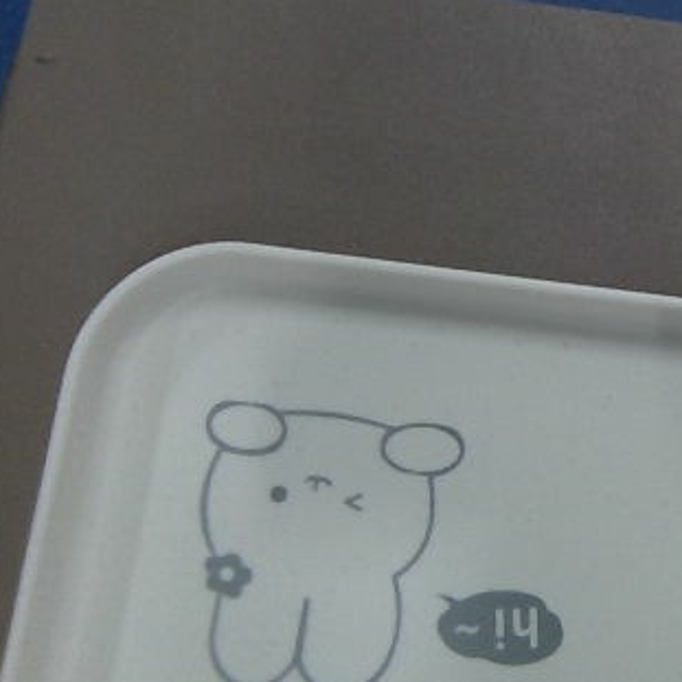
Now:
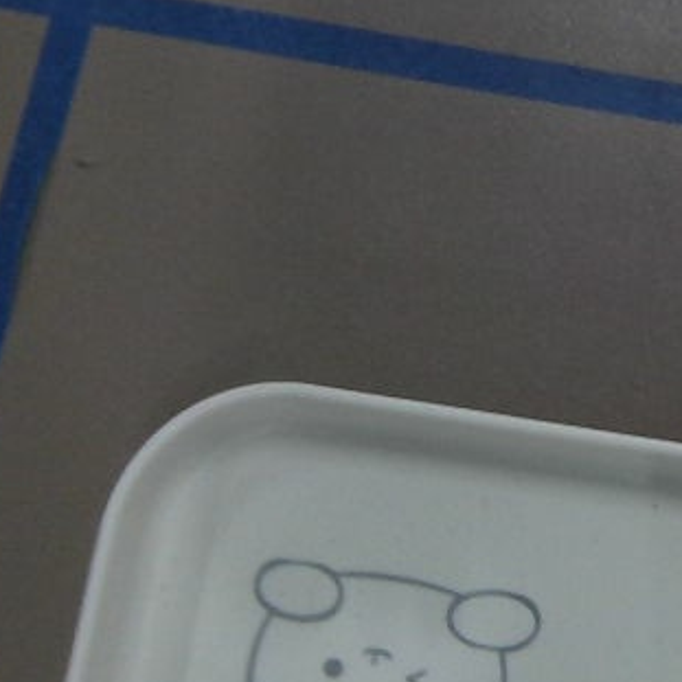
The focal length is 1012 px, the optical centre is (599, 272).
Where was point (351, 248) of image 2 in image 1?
[287, 128]
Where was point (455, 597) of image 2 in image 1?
[387, 430]
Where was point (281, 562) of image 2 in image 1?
[230, 404]
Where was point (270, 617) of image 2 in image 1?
[221, 451]
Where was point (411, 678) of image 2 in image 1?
[348, 501]
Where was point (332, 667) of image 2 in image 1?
[277, 493]
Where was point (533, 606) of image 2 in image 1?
[458, 435]
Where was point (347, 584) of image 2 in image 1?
[289, 421]
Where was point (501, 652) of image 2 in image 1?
[429, 476]
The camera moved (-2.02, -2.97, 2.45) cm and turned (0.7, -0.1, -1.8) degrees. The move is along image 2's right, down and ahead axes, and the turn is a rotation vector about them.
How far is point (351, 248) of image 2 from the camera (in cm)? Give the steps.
Match in image 1: (287, 128)
Lens distortion: small
Without the rotation = (287, 128) rotated by (-0.7, 0.1, 1.8) degrees = (294, 131)
Parallax in y = 131 - 248 = -117 px
Pixels from centre = 131 - 272 = -141 px
Depth = (focal length · move down - pixels from centre · move ahead) / parallax = (1012 · (-2.97) - (-141) · 2.45) / (-117) = (-3005.64 - (-345.45)) / (-117) = -2660.19 / (-117) = 22.7 cm
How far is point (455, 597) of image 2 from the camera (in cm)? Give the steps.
Match in image 1: (387, 430)
Lens distortion: small
Without the rotation = (387, 430) rotated by (-0.7, 0.1, 1.8) degrees = (383, 436)
Parallax in y = 436 - 597 = -161 px
Pixels from centre = 436 - 272 = 164 px
Depth = (focal length · move down - pixels from centre · move ahead) / parallax = (1012 · (-2.97) - 164 · 2.45) / (-161) = (-3005.64 - 401.8) / (-161) = -3407.44 / (-161) = 21.2 cm
